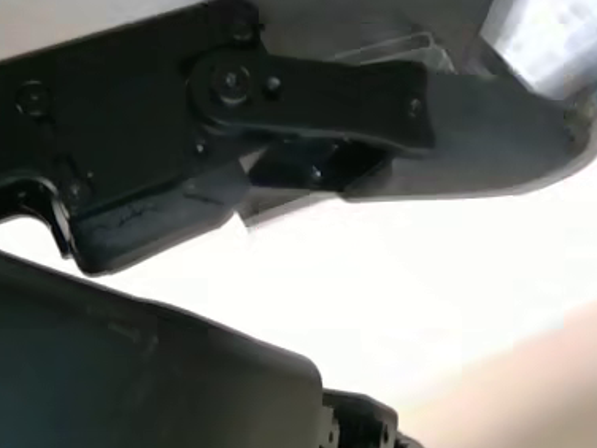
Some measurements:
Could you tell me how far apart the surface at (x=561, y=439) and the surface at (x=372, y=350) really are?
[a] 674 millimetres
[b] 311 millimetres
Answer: a
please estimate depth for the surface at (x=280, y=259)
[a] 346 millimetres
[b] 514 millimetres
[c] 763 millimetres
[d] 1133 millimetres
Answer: a
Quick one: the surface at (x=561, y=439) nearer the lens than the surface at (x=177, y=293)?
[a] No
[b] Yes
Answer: a
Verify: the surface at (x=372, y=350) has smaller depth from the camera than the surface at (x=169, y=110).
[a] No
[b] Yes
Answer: a
